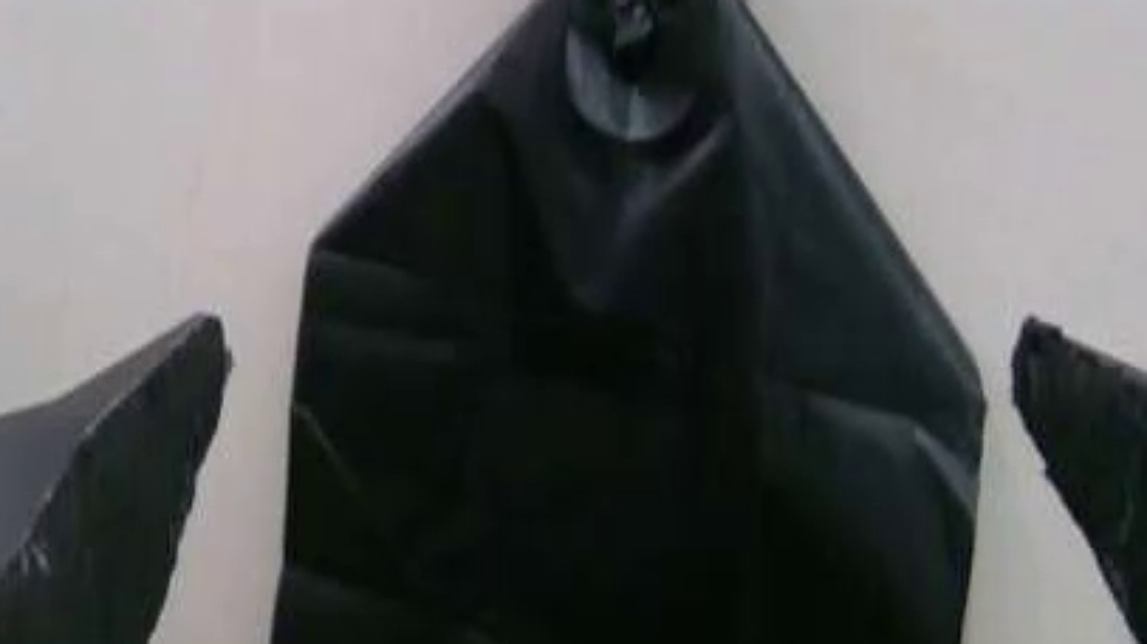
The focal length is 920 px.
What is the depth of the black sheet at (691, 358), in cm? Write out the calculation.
Real size ≈ 30.0 cm
Opposite edges: (303, 319), (978, 388)
Size in pixels = √((978 - 303)² + (388 - 319)²) = 679 px
Distance = focal length · real size / size in pixels = 920 · 30.0 / 679 = 40.6 cm
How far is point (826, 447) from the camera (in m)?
0.358
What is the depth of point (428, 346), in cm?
42.9
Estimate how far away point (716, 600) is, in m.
0.377
